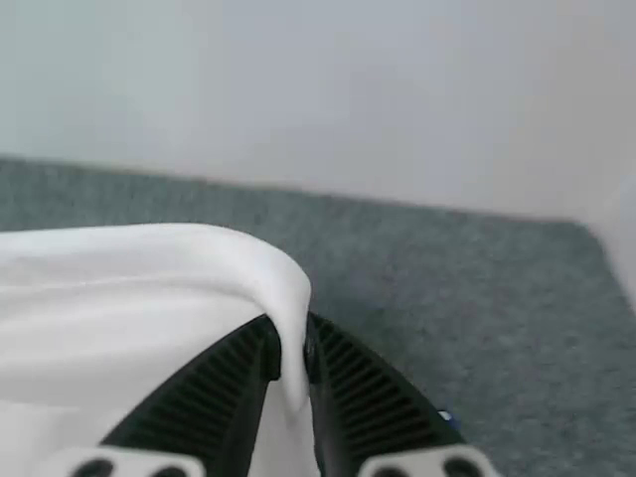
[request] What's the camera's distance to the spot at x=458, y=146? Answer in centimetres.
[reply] around 47.6 cm
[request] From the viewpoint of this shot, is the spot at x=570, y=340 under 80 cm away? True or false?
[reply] true
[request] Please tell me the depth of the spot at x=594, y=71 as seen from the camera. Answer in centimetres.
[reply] around 40.3 cm
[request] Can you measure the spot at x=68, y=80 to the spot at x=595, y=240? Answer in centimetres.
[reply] around 56.0 cm
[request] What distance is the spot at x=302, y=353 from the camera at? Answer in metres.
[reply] around 0.126 m
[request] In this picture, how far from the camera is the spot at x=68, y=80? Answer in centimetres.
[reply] around 39.8 cm
